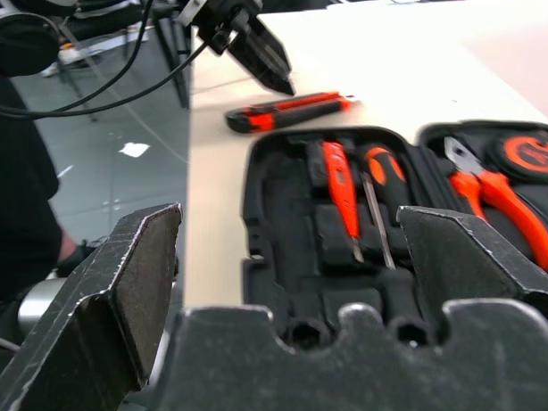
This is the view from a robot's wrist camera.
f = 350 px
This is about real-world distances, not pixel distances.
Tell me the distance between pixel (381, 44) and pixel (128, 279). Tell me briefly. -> About 55.0 cm, straight-line.
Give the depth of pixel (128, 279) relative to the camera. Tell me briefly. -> 6.2 cm, roughly.
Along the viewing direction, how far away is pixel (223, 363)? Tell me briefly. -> Around 4.5 cm.
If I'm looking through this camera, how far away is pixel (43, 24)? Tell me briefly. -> 31.0 cm or so.
